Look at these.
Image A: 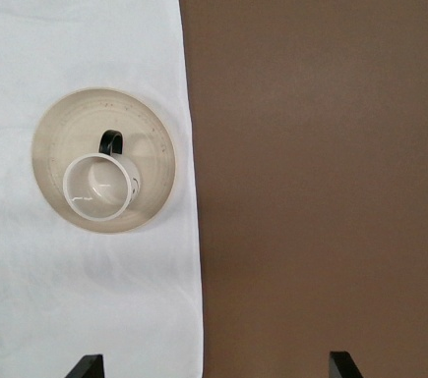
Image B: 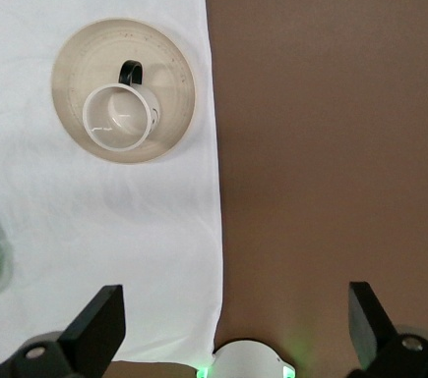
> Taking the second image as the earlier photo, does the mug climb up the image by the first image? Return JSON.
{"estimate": "no"}
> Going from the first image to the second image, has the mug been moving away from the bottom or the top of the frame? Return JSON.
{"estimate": "the bottom"}
